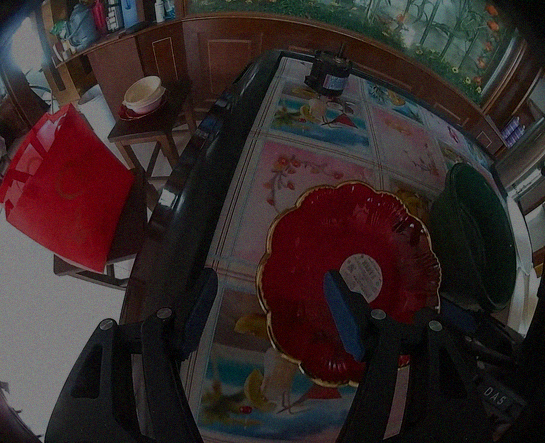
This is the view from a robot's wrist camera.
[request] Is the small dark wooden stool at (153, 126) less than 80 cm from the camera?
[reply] yes
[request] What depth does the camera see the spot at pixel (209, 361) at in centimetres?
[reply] 12.4
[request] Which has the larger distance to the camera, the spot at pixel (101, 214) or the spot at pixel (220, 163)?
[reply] spot at pixel (101, 214)
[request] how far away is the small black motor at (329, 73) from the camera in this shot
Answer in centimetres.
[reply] 22.8
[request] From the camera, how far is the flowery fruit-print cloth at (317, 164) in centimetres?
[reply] 20.3
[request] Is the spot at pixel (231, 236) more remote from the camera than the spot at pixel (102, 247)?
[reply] no
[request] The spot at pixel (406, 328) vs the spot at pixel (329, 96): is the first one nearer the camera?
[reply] yes
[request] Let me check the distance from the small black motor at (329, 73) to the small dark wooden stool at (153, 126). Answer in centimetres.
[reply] 56.9
